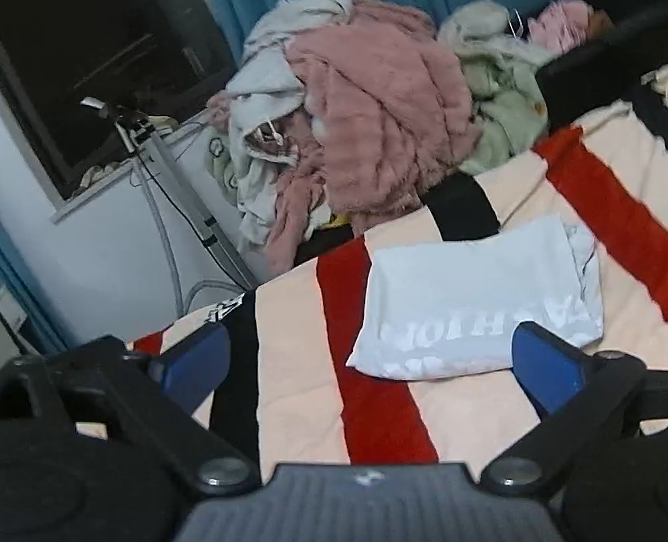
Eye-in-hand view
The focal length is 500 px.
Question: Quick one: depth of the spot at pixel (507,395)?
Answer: ~46.9 cm

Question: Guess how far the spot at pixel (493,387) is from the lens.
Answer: ~48.6 cm

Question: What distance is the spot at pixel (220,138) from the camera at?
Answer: ~149.0 cm

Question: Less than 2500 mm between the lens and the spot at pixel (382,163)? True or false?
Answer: True

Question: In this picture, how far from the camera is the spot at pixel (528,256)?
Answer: ~57.4 cm

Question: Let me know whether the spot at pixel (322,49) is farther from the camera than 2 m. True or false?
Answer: False

